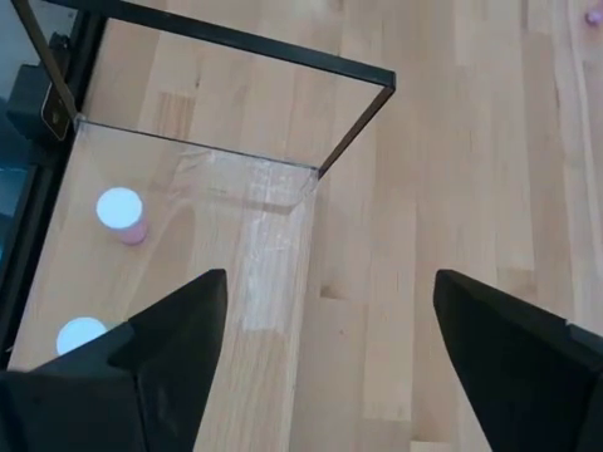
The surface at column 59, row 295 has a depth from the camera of 279 millimetres.
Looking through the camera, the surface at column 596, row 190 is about 492 millimetres away.
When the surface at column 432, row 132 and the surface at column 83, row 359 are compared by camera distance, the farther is the surface at column 432, row 132.
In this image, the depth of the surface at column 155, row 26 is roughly 202 millimetres.
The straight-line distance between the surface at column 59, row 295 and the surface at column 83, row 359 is 258 millimetres.
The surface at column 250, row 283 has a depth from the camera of 317 millimetres.
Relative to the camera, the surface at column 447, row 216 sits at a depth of 431 millimetres.
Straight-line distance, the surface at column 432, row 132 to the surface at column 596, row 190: 218 millimetres.
